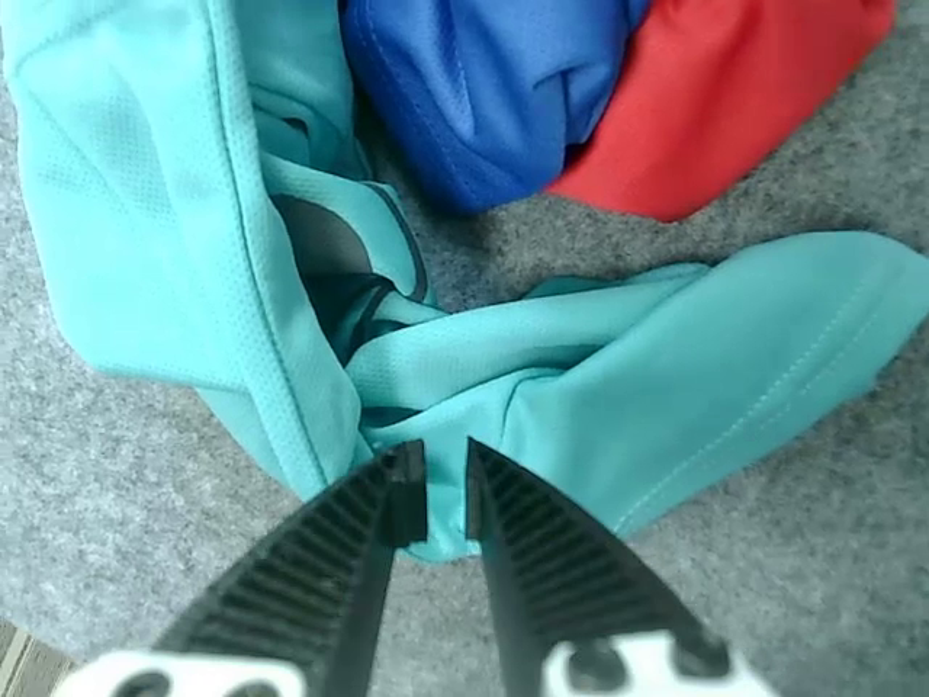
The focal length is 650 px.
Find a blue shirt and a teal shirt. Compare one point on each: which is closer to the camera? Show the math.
Blue shirt: at (479, 87), depth ≈ 14.0 cm
Teal shirt: at (434, 349), depth ≈ 16.0 cm
Compare the depths: 14.0 < 16.0
Closer: blue shirt
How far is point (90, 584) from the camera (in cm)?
22.9
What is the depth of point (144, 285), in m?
0.149
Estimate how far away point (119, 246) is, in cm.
15.2
